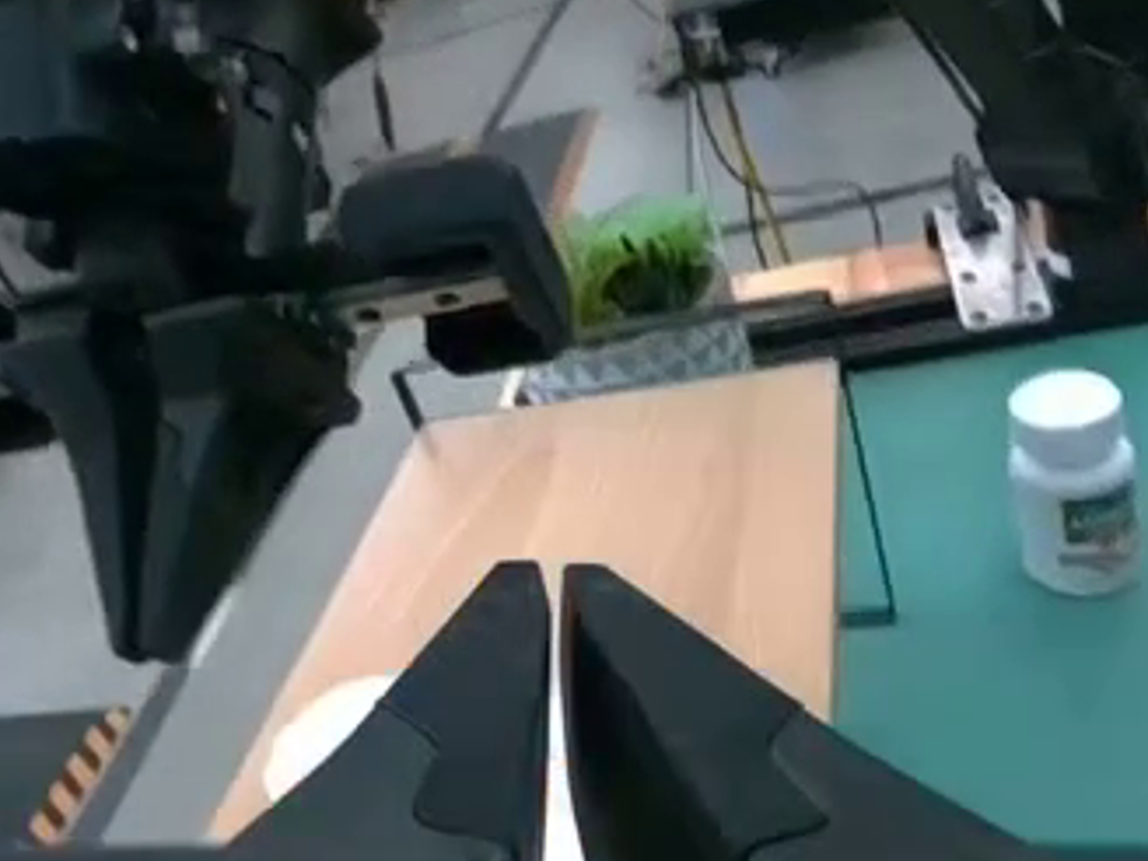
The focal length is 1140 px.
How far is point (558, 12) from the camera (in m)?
4.903
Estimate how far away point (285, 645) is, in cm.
215.1
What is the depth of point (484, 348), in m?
0.283
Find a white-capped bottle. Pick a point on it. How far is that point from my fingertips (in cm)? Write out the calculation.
Where the fingertips would meet: pixel (556, 611), depth ≈ 11.0 cm
White-capped bottle: pixel (1076, 509), depth ≈ 49.0 cm
Forward = object depth − fingertip depth = 49.0 − 11.0 = 38.0 cm
Right of the fingertips ≈ 26.2 cm
Down from the fingertips ≈ 2.3 cm
Total distance = √(forward² + right² + down²) = √(38.0² + 26.2² + 2.3²) = 46.2 cm
